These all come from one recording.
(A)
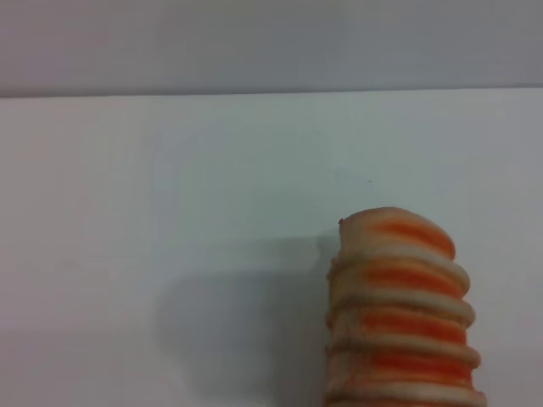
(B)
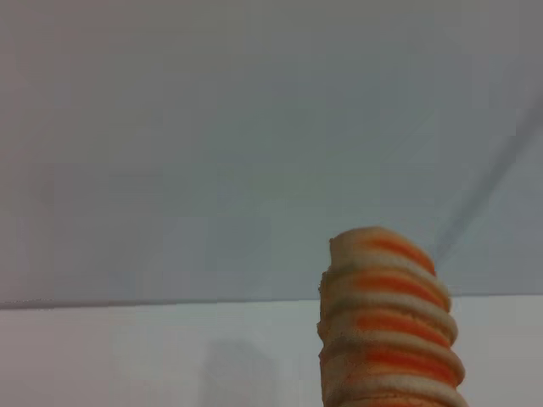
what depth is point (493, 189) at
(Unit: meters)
0.400

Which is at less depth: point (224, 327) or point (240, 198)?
point (240, 198)

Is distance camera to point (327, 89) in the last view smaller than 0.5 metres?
yes

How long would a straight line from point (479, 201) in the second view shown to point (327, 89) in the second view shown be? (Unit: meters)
0.176

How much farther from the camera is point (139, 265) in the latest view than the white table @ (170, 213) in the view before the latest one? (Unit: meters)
0.126

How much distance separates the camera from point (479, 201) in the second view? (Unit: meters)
0.408

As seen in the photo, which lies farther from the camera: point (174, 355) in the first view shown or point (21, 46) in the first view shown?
point (21, 46) in the first view shown

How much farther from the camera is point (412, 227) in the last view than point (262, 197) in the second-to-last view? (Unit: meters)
0.145

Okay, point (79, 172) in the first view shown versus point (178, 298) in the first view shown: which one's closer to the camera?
point (178, 298) in the first view shown

